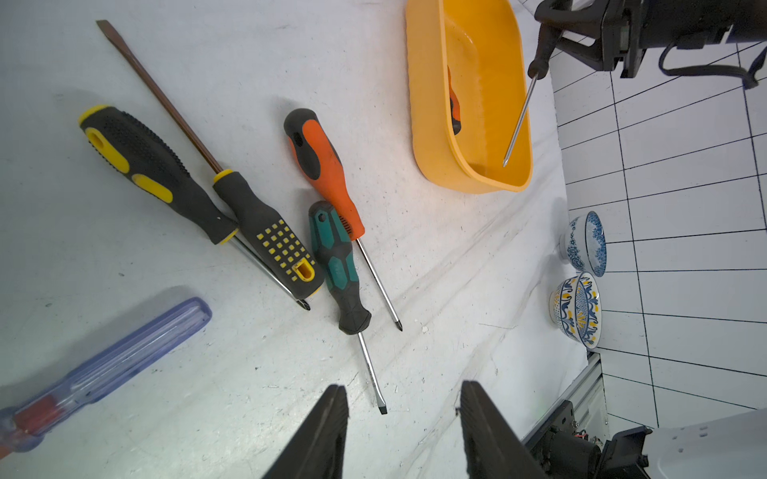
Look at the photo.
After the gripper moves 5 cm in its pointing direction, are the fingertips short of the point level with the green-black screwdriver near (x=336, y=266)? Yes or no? Yes
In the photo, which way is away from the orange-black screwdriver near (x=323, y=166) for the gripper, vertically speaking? Down
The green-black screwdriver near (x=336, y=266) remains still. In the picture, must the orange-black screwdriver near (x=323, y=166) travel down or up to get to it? Down
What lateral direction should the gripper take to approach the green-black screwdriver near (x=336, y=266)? Left
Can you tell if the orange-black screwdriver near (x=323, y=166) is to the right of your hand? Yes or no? No
